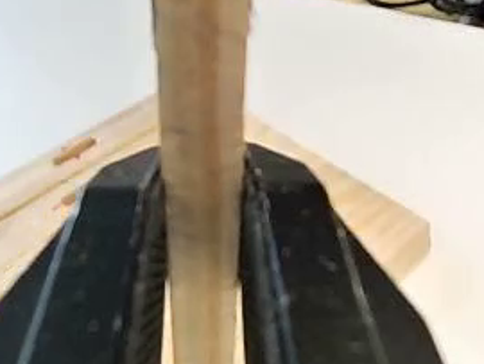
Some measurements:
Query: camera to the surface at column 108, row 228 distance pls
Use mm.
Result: 74
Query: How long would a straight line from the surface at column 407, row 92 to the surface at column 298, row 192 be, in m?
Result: 0.34
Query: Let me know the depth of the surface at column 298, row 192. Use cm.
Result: 8
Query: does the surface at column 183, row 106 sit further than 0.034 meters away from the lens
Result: Yep.
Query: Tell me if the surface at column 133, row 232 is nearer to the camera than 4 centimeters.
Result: Nope.
